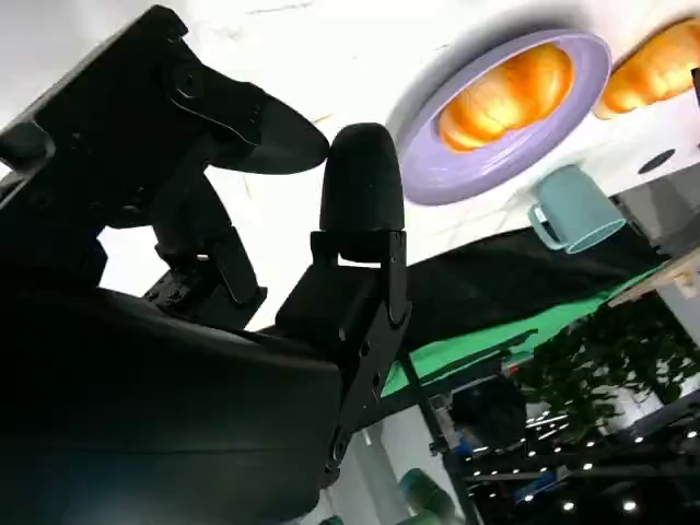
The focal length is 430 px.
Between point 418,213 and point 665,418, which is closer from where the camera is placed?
point 418,213

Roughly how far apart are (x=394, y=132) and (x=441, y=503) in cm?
122.2

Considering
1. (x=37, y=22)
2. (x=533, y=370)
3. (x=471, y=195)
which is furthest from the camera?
(x=533, y=370)

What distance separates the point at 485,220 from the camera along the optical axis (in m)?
0.60

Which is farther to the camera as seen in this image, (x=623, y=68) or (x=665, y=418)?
(x=665, y=418)

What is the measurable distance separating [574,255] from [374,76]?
902 millimetres

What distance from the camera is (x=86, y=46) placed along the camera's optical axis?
0.664 ft

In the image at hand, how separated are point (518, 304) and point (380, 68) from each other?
78.8 cm

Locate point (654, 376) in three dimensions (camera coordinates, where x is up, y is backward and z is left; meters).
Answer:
(-0.848, -3.254, -2.335)

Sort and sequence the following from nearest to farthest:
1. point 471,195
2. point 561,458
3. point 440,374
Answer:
point 471,195 < point 440,374 < point 561,458

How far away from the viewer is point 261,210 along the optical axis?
1.219 ft

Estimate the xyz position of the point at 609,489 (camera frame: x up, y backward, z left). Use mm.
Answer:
(-2639, -5006, -3064)

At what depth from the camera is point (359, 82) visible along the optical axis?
0.941 ft

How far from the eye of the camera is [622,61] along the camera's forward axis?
38.8 cm

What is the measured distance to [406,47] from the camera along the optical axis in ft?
0.91

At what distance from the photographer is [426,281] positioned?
0.96m

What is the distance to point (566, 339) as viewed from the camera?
12.060 ft

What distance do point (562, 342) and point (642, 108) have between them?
142.43 inches

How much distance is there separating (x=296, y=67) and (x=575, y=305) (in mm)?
984

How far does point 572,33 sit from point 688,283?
2552 millimetres

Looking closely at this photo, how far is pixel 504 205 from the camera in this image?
583 millimetres

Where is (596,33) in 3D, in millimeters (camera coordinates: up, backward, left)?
(187, -338, -197)

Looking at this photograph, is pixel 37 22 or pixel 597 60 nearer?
pixel 37 22
